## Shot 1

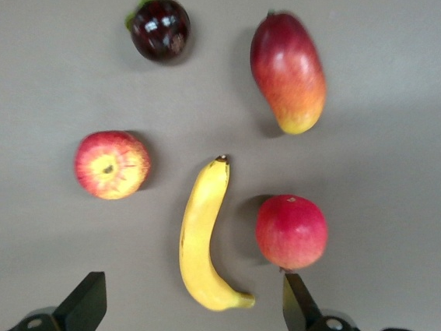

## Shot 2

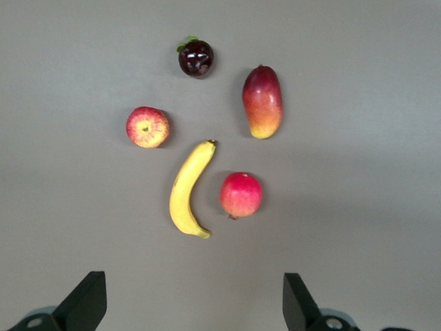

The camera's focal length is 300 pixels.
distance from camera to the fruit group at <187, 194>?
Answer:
approximately 55.8 centimetres
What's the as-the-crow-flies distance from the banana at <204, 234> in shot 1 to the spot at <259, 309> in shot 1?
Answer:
approximately 14.2 centimetres
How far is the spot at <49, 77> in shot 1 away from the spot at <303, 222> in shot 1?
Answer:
approximately 31.9 centimetres
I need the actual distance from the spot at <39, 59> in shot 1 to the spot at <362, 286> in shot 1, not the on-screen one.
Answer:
approximately 47.6 centimetres
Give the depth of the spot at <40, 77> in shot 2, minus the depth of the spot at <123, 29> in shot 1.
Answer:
22.8 centimetres
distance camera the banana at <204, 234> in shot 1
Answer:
approximately 33.1 centimetres
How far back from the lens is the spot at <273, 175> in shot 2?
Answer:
approximately 58.2 centimetres
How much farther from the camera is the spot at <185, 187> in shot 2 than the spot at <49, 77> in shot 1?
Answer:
21.4 centimetres
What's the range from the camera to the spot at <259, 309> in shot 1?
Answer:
approximately 38.6 centimetres
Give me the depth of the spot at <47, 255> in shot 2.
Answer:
approximately 61.6 centimetres
